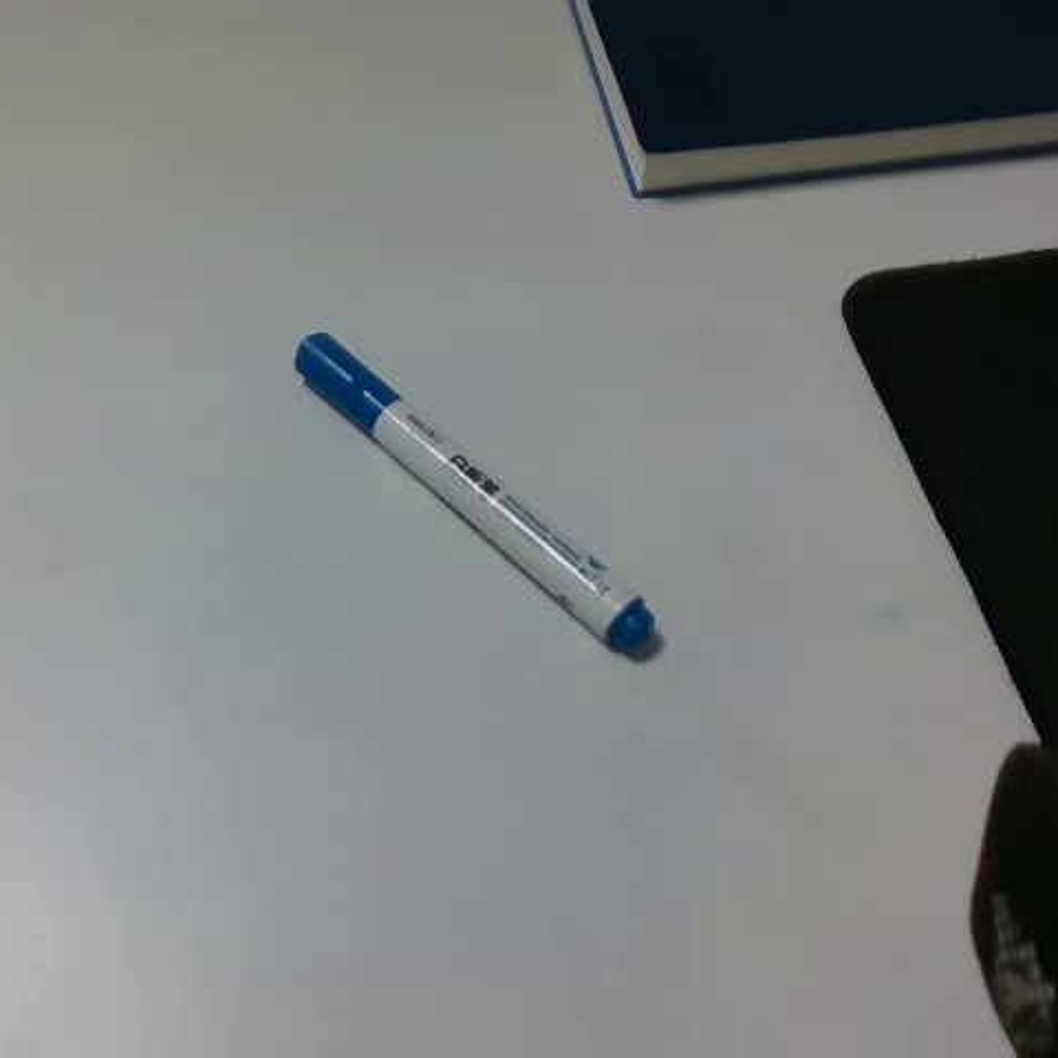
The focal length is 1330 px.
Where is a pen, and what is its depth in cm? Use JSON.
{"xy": [481, 492], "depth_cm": 38.4}
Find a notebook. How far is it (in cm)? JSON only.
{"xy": [827, 78], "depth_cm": 48.3}
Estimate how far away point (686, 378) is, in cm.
42.6
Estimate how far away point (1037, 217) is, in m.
0.469
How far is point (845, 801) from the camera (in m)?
0.353
